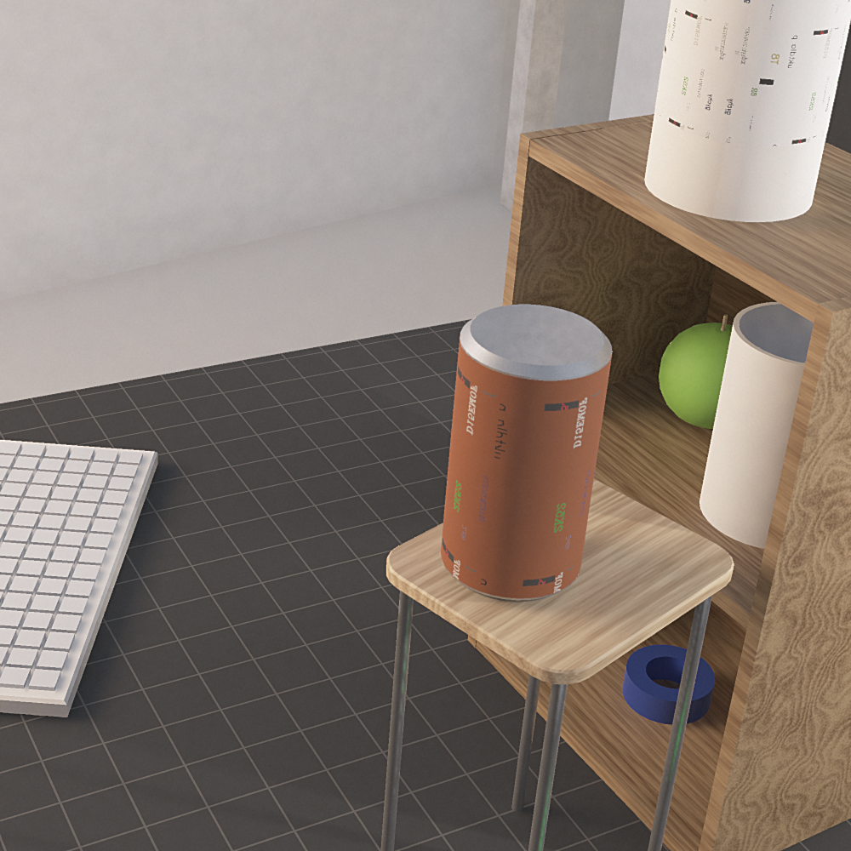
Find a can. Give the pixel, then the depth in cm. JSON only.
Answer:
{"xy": [523, 450], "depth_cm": 64.7}

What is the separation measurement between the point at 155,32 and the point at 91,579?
267.5 cm

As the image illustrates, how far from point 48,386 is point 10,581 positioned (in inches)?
88.09

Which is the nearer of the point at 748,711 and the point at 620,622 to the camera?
the point at 620,622

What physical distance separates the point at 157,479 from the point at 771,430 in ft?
1.82

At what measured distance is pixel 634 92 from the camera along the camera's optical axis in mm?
3210

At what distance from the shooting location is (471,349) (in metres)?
0.65

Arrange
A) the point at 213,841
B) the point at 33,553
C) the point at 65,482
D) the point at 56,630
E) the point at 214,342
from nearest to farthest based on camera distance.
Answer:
1. the point at 213,841
2. the point at 56,630
3. the point at 33,553
4. the point at 65,482
5. the point at 214,342

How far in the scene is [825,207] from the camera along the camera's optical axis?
31.19 inches

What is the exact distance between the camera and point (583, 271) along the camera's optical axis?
0.92 m

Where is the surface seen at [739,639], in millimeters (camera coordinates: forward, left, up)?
(1041, -215, -146)

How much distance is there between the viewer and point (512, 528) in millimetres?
668

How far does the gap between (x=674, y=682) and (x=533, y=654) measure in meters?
0.37

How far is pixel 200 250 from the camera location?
12.598 ft

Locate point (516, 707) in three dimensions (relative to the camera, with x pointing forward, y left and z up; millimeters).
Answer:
(982, -58, -182)

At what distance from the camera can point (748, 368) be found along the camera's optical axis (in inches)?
31.15

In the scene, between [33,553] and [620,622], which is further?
[33,553]

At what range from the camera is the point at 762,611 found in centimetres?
76.5
